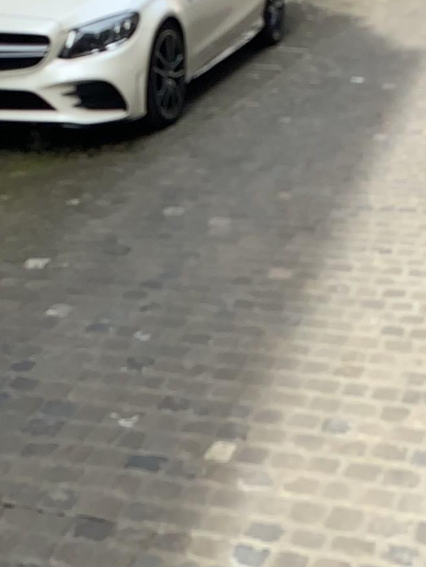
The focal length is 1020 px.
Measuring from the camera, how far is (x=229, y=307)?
362 centimetres

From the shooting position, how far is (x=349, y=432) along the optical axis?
9.25 feet

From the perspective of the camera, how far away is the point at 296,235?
4239 millimetres

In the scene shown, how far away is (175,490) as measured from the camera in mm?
2627

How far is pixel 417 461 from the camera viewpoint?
2670 mm

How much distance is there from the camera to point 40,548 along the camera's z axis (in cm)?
245

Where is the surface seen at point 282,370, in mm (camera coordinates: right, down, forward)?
(215, 268, 3178)

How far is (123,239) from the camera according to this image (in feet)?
14.2

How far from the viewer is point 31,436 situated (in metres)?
2.91

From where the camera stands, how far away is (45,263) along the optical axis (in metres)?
4.13
